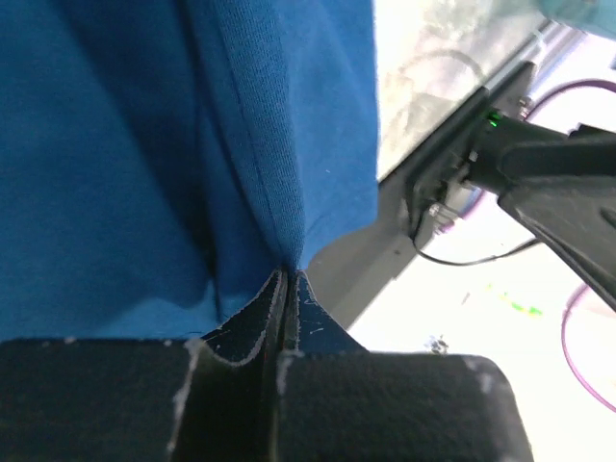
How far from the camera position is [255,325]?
0.294 feet

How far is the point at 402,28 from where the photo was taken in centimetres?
19.0

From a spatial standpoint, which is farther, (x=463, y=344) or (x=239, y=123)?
(x=463, y=344)

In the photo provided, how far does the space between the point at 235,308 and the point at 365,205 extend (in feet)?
0.329

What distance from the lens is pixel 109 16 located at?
92mm

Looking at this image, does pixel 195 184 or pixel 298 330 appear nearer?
pixel 298 330

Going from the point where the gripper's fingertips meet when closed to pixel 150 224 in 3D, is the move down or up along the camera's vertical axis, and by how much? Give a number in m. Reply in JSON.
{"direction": "up", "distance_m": 0.021}

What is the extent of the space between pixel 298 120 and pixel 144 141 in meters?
0.063

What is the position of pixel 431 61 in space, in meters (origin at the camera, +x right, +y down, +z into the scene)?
(0.075, -0.104, 0.225)

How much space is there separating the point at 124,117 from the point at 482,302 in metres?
0.741

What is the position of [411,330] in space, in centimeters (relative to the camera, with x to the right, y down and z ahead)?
(14.1, 13.0, 50.4)

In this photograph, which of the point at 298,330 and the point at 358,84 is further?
the point at 358,84

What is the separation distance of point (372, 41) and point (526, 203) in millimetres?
93

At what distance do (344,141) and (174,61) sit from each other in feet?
0.310

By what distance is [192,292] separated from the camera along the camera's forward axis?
149 mm

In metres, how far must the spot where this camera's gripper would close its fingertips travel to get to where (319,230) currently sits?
0.059

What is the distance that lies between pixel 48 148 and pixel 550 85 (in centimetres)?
51.7

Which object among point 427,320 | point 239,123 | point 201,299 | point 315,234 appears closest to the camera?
point 239,123

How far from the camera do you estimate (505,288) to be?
696mm

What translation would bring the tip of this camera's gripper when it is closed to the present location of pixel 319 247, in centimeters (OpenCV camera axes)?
(1.3, -1.0, 6.6)

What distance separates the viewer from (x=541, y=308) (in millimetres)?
667

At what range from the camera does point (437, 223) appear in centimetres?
35.4

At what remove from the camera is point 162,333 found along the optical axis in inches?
5.86

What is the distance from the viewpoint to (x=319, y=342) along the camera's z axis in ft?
0.262

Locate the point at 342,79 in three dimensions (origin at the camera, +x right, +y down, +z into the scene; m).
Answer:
(0.015, -0.066, 0.161)

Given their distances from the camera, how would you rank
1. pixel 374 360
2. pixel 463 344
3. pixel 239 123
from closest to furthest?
1. pixel 374 360
2. pixel 239 123
3. pixel 463 344

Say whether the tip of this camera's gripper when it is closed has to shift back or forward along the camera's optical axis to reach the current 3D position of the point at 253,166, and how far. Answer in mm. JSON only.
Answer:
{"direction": "back", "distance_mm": 26}
